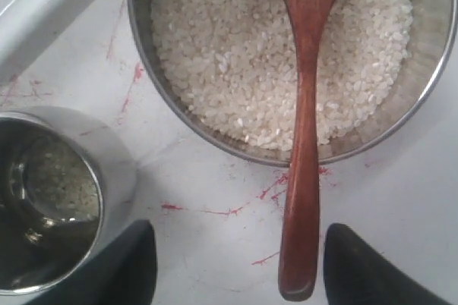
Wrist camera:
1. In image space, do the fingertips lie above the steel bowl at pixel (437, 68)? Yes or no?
No.
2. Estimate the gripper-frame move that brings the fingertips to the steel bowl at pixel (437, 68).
My fingers reach the steel bowl at pixel (437, 68) once I move 0.079 metres right, 0.056 metres up and 0.057 metres forward.
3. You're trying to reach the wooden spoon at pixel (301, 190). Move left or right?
The lateral correction needed for the wooden spoon at pixel (301, 190) is to the right.
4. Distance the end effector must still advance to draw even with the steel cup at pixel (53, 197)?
Moving straight along its axis, the tool tip reaches the level of the steel cup at pixel (53, 197) after 0.085 metres.
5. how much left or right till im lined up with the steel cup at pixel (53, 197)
For the fingers to line up with the steel cup at pixel (53, 197), the hand should shift 0.102 metres left.
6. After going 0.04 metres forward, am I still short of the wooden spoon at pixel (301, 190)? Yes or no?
no
